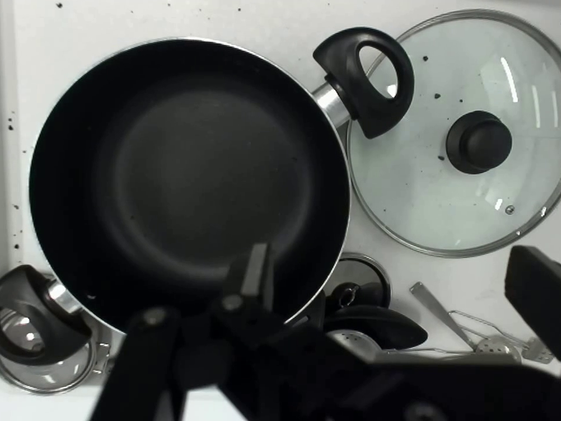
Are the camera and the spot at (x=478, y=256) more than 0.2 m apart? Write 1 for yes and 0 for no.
1
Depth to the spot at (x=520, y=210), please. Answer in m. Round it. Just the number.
0.46
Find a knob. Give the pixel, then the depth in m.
(x=480, y=142), 0.39 m
